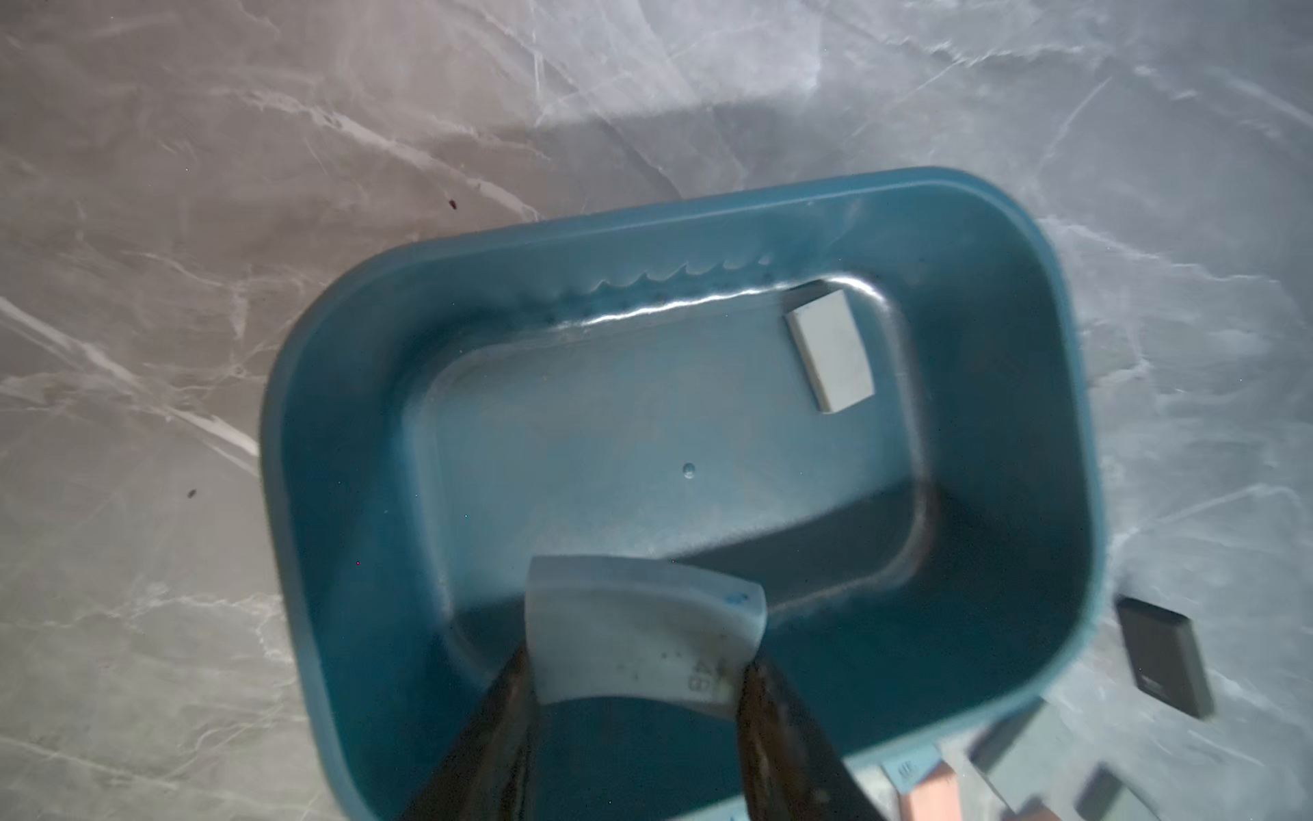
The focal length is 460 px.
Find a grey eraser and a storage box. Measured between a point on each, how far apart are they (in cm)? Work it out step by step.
Grey eraser: pixel (831, 352), depth ≈ 19.4 cm
Storage box: pixel (994, 369), depth ≈ 17.5 cm
Offset in the image plane ≈ 5.5 cm
Depth offset = 19.4 − 17.5 = 1.9 cm
Straight-line distance = √(offset in the image plane² + depth offset²) = √(5.5² + 1.9²) = 5.8 cm
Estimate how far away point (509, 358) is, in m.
0.181
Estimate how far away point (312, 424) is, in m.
0.125
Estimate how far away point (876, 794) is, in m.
0.212
